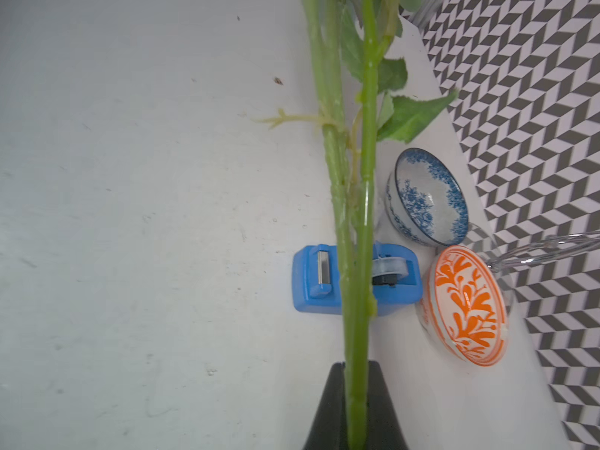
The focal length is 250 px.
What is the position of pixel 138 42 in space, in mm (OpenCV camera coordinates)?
(-151, -163, 277)

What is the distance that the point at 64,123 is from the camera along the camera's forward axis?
0.220 m

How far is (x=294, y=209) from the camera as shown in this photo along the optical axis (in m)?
0.275

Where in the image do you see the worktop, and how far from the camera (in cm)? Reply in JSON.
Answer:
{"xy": [118, 233], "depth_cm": 20.4}

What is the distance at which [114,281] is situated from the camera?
191 millimetres

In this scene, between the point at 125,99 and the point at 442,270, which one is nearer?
the point at 125,99

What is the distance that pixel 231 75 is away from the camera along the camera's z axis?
31.3 centimetres

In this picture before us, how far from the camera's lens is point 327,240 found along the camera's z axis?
0.276 metres

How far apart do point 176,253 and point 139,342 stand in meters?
0.061

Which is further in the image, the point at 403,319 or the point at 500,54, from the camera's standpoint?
the point at 500,54

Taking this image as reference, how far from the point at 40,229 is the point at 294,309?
0.178 metres

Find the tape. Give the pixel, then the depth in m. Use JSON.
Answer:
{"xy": [312, 300], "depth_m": 0.210}

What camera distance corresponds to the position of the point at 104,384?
0.169 metres

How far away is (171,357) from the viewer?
0.607ft

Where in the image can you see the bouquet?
[367,116]

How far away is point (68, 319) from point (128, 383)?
50 mm

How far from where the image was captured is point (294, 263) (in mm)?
239

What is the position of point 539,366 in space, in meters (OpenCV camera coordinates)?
(0.384, 0.212, 0.340)

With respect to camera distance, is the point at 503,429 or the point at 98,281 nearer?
the point at 98,281

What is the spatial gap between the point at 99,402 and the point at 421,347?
0.284 meters
